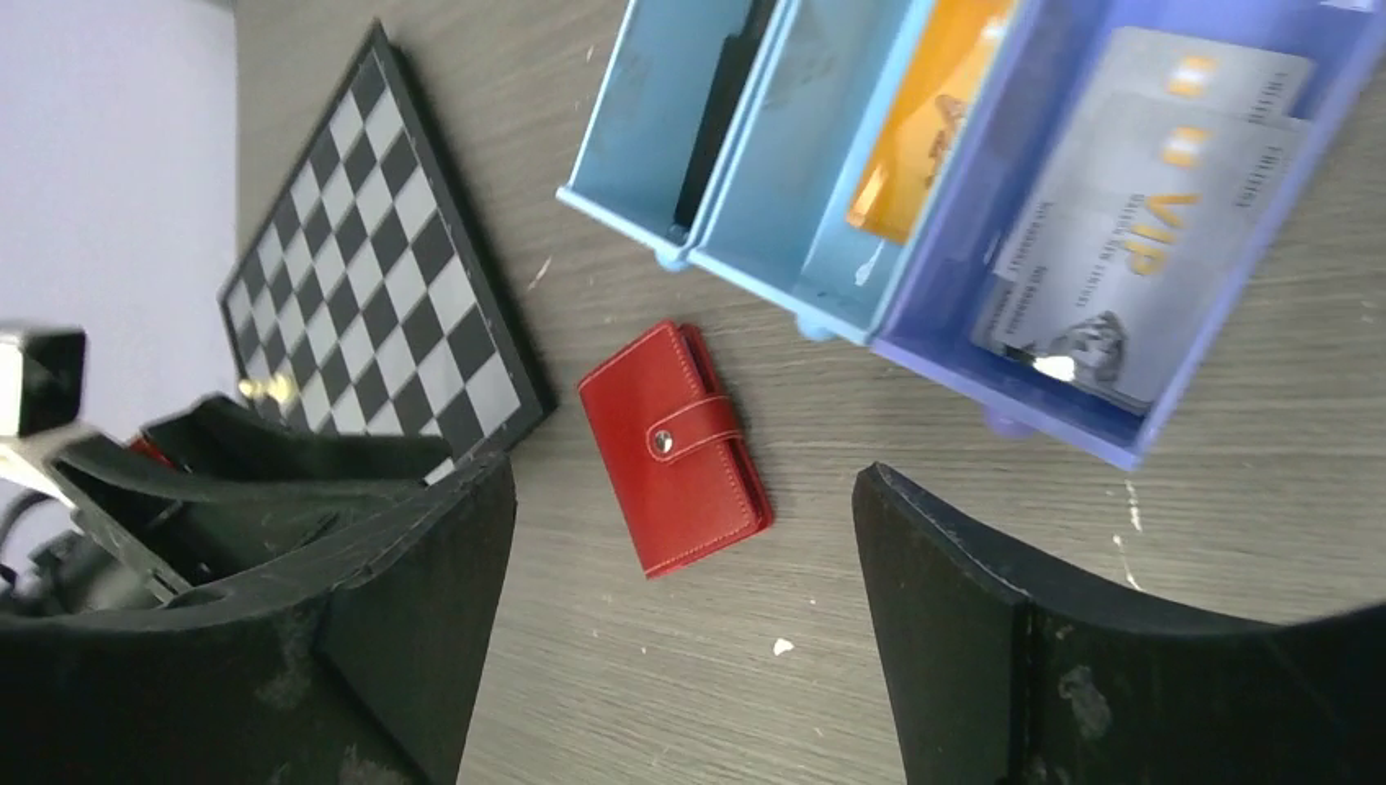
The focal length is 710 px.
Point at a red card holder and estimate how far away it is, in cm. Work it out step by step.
Pixel: (661, 416)
Opposite edges: (633, 341), (711, 551)
Apparent size = √((711 - 633)² + (551 - 341)²) = 224 px
Actual size ≈ 10.4 cm
Distance from the camera = focal length × actual size / apparent size = 710 × 10.4 / 224 = 33.0 cm
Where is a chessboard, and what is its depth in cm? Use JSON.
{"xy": [368, 311], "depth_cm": 47.9}
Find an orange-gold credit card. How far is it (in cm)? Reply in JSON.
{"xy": [935, 102], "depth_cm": 26.4}
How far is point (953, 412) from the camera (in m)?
0.271
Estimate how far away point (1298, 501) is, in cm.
21.0
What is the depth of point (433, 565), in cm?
10.3
